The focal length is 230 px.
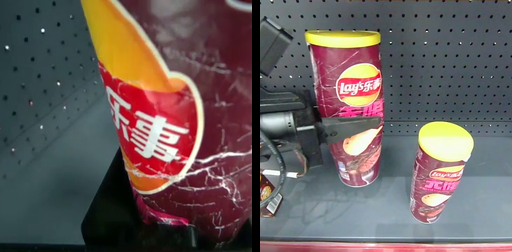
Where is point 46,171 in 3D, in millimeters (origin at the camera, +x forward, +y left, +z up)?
(347, 111, -66)

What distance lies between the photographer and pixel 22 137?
32.1cm

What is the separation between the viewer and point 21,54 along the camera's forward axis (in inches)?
10.69

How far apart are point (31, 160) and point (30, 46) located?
0.538 ft

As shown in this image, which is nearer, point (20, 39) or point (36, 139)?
point (20, 39)

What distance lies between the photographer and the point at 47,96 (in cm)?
33.1

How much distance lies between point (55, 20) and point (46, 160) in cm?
19.2

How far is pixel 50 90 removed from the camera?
0.331m

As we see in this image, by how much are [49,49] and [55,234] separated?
228mm

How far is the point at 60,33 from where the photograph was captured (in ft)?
1.002

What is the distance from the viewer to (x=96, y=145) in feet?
1.256

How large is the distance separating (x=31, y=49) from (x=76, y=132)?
0.154 metres

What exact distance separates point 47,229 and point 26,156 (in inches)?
4.13

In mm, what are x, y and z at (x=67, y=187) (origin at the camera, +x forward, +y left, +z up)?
(334, 79, -86)

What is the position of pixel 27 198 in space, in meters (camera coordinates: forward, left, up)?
(0.321, 0.127, -0.095)

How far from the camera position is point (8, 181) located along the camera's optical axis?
0.332 metres

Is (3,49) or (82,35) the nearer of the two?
(3,49)

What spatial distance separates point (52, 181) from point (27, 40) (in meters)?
0.184

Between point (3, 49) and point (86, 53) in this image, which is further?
point (86, 53)

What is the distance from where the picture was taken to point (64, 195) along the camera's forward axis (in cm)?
32.6

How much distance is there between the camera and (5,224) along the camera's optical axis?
29.9cm
